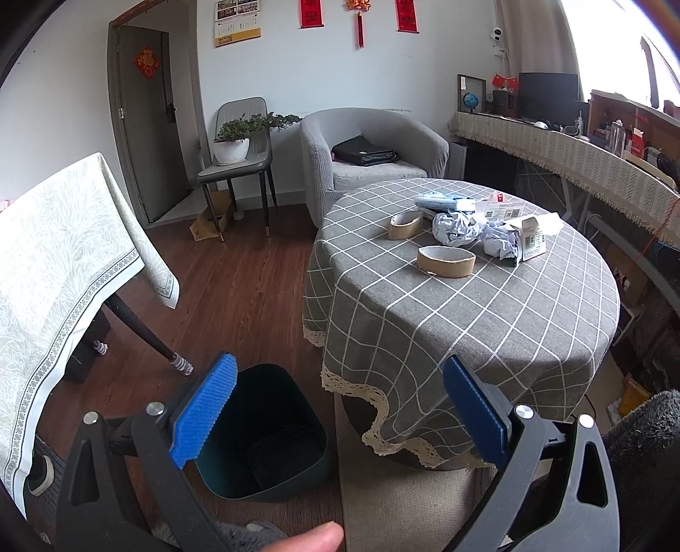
### Give the 3D distance separating the spot at <152, 99> and the spot at <386, 400>. (Unit: meters)
2.916

### How far into the scene is the spot at <386, 400>, counting from the camera? (Unit: meters)
0.276

### Which is closer to the camera if you compare the spot at <282, 223> and the spot at <327, 367>?
spot at <327, 367>

### depth check: the spot at <289, 104> vs the spot at <446, 459>, which is farther
spot at <289, 104>

